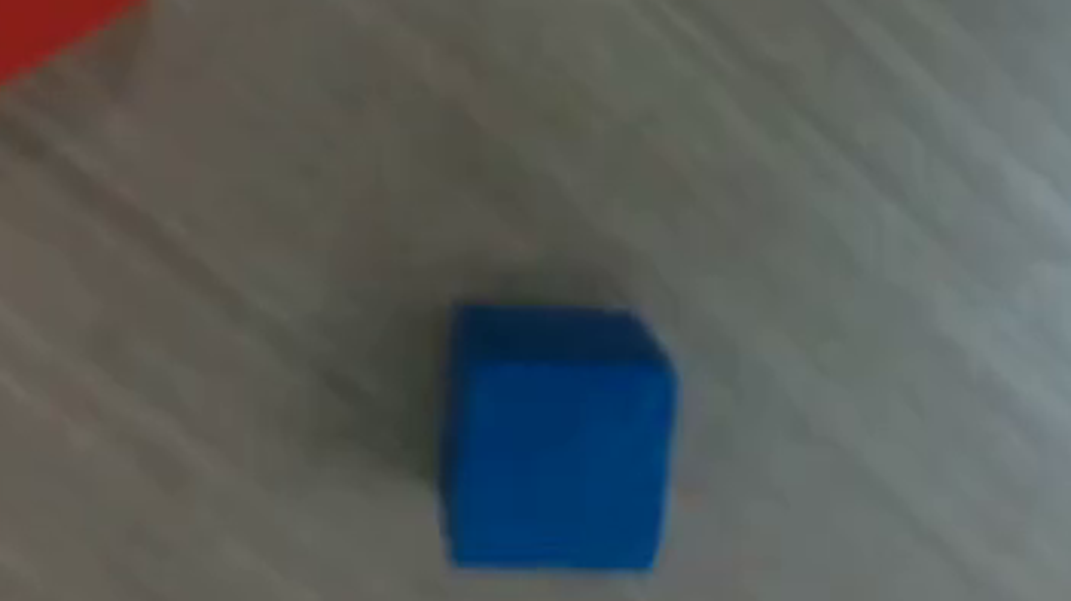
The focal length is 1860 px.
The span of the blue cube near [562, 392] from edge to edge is 3 cm.
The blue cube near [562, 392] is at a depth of 22 cm.
